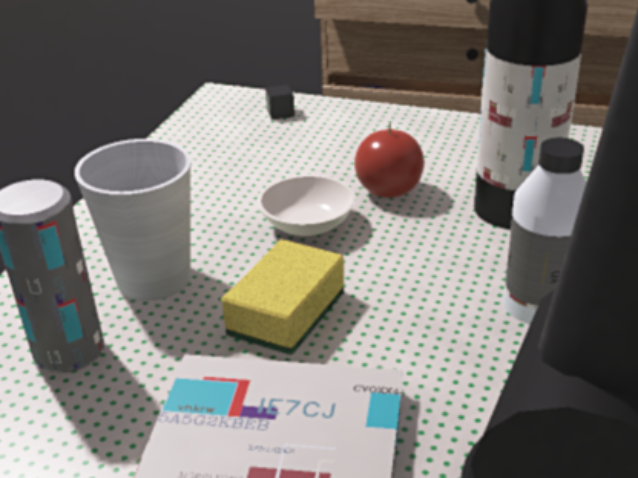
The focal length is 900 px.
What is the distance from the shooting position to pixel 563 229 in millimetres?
636

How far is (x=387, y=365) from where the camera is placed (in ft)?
2.136

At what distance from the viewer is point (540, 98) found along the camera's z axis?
73.1cm

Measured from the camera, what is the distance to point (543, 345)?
17.59 inches

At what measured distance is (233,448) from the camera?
0.561m

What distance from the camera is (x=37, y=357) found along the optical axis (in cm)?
65.2

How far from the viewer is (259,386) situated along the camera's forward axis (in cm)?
60.9

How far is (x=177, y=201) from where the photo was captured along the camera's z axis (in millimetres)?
688

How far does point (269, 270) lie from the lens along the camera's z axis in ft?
2.282
